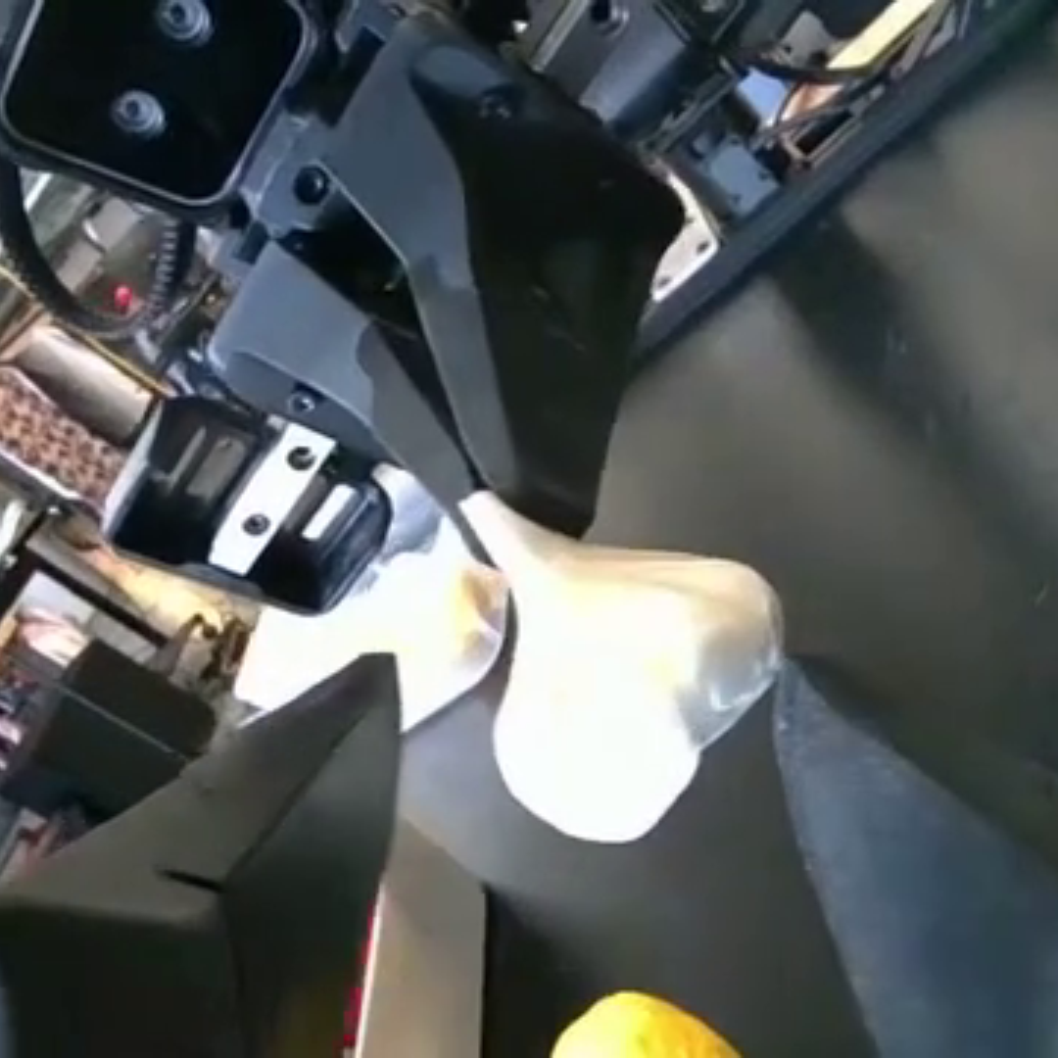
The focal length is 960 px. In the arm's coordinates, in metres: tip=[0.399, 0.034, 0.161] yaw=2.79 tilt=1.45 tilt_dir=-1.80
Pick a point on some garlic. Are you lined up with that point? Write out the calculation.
Garlic: pixel (612, 692)
Spot straight below the gripper: (602, 704)
Error right in the picture ≈ 0.006 m
Error up in the picture ≈ -0.007 m
Picture right, in the arm's axes = (cos(yaw), sin(yaw)) = (cos(2.79), sin(2.79)) = (-0.939, 0.344)
Picture up, in the arm's axes = (-sin(yaw), cos(yaw)) = (-0.344, -0.939)
Move = error right * picture right + error up * picture up = 0.006 * (-0.939, 0.344) + (-0.007) * (-0.344, -0.939) = (-0.003, 0.009) m
New position = tip + move = (0.399, 0.034) + (-0.003, 0.009) = (0.396, 0.043) m
Length of the move = sqrt((-0.003)^2 + 0.009^2) = 0.009 m
Lined up (within 0.02 m)? 0.009 < 0.02, so yes
